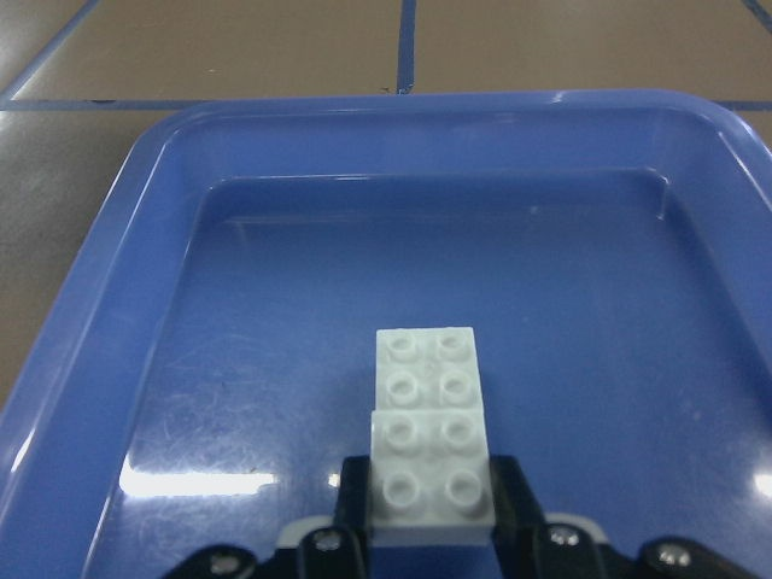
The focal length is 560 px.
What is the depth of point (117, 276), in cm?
20.3
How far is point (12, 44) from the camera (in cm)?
38.4
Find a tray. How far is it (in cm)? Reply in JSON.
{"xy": [191, 403], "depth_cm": 19.3}
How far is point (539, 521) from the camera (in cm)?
12.2
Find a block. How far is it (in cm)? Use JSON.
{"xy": [432, 499], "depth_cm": 14.3}
